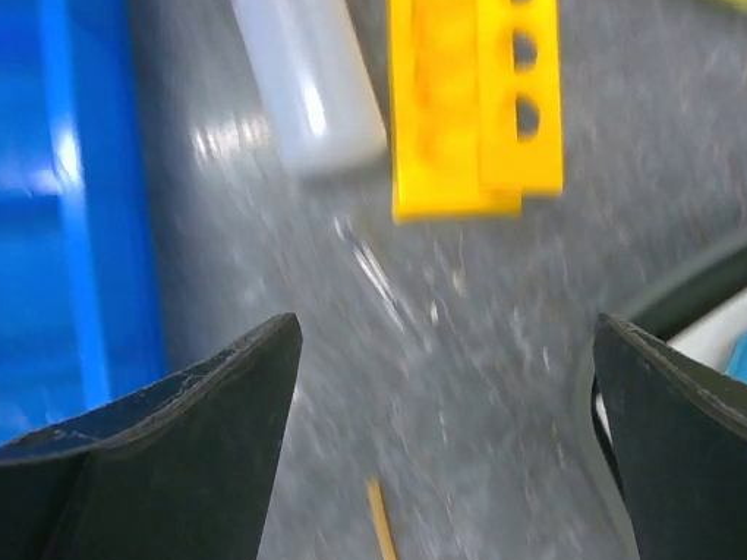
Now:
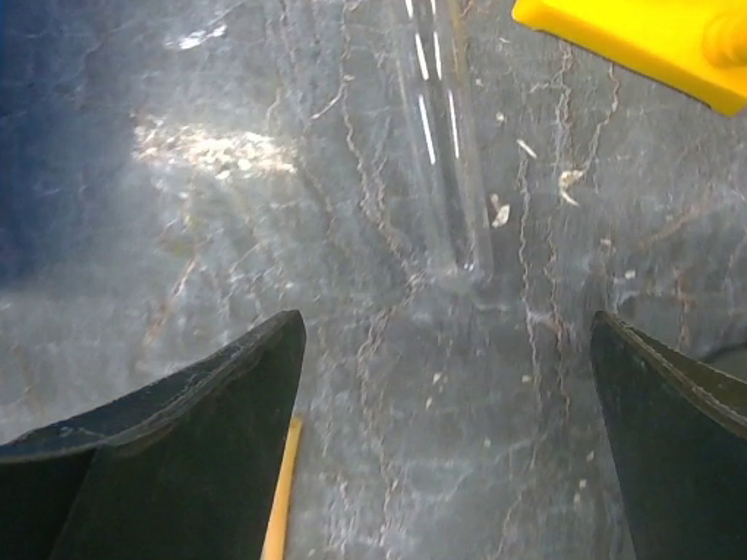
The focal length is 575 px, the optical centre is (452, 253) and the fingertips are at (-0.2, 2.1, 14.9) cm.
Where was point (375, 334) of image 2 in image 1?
[398, 410]
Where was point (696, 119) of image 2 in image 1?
[504, 227]
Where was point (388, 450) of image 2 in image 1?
[435, 478]
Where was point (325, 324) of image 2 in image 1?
[370, 417]
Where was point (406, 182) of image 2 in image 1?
[377, 318]
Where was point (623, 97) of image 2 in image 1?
[462, 232]
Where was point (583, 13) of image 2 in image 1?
[422, 206]
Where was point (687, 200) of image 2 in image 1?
[523, 264]
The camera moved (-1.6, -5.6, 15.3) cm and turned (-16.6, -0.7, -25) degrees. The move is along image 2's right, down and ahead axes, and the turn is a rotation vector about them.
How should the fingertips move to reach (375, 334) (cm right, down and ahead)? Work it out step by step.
Match in image 1: (398, 410)
Lens distortion: small
Corrected for the turn = (398, 410) rotated by (16.6, 0.7, 25) degrees = (382, 210)
Parallax in y = 210 − 334 = -124 px
Pixels from centre = 210 − 253 = -43 px
Depth = (focal length × move down − pixels from centre × move ahead) ÷ parallax = (575 × (-5.6) − (-43) × 15.3) ÷ (-124) = (-3220 − (-657.9)) ÷ (-124) = -2562.1 ÷ (-124) = 20.7 cm
Right of the camera = (x − centre x) × depth ÷ focal length = (375 − 452) × 20.7 ÷ 575 = -2.8 cm
Down from the camera = (y − centre y) × depth ÷ focal length = (334 − 253) × 20.7 ÷ 575 = 2.9 cm
From the fingertips = (right, down, depth) − fingertips = (-2.8, 2.9, 20.7) − (-0.2, 2.1, 14.9) = (-2.6, 0.8, 5.8) cm
Would the fingertips close on that exact spot? no
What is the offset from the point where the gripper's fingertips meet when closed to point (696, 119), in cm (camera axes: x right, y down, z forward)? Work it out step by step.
Match in image 1: (504, 227)
Lens distortion: small
Corrected for the turn = (504, 227) rotated by (16.6, 0.7, 25) degrees = (557, 86)
Parallax in x = 557 − 696 = -139 px
Pixels from centre = 557 − 452 = 105 px
Depth = (focal length × move right − pixels from centre × move ahead) ÷ parallax = (575 × (-1.6) − 105 × 15.3) ÷ (-139) = (-920 − 1606.5) ÷ (-139) = -2526.5 ÷ (-139) = 18.2 cm
Right of the camera = (x − centre x) × depth ÷ focal length = (696 − 452) × 18.2 ÷ 575 = 7.7 cm
Down from the camera = (y − centre y) × depth ÷ focal length = (119 − 253) × 18.2 ÷ 575 = -4.2 cm
From the fingertips = (right, down, depth) − fingertips = (7.7, -4.2, 18.2) − (-0.2, 2.1, 14.9) = (7.9, -6.3, 3.3) cm
Would the fingertips close on that exact spot? no
